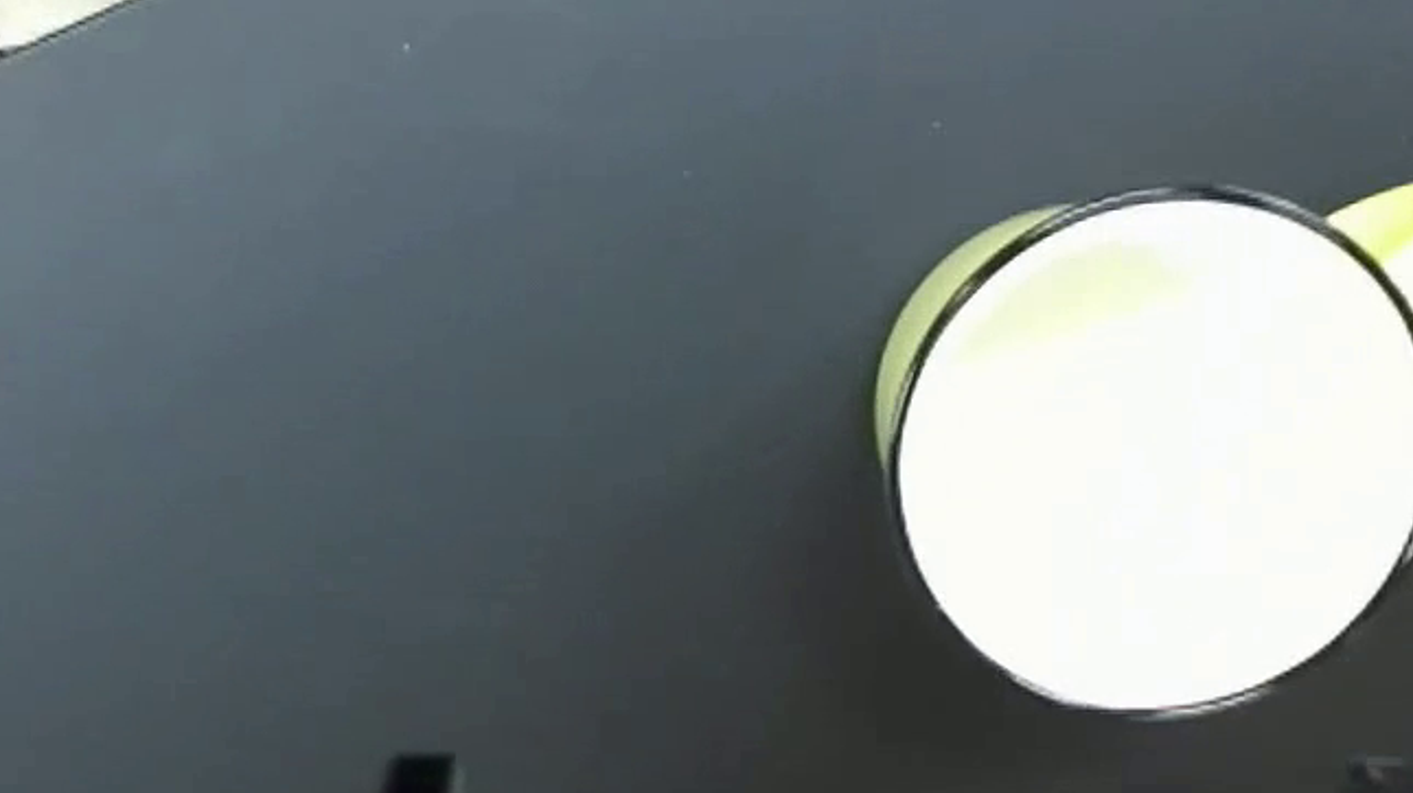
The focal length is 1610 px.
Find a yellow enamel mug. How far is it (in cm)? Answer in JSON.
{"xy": [1166, 461], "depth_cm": 28.7}
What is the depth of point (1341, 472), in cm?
28.5
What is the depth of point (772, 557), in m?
0.38
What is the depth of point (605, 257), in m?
0.37
